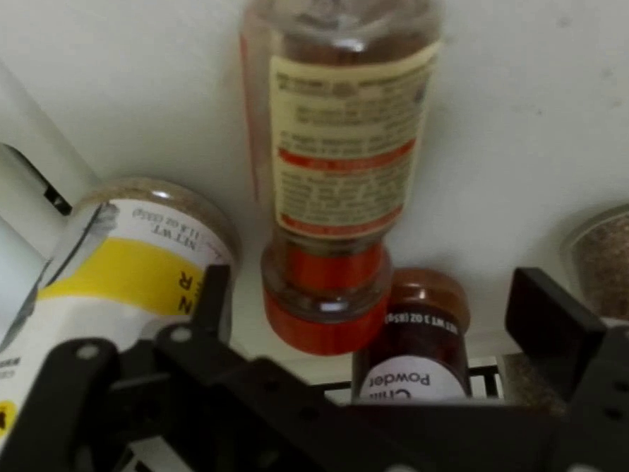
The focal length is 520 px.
depth of the bottle at 341,146
Reply in plain English.
Somewhere near 112mm.
Could you figure out which of the white stove cover at 521,103 and the spot at pixel 476,269 is farther away? Reply in plain English.
The spot at pixel 476,269 sits farther back.
how far away is the spot at pixel 170,79 from the bottle at 341,146
Reply in plain English.
It's about 69mm.
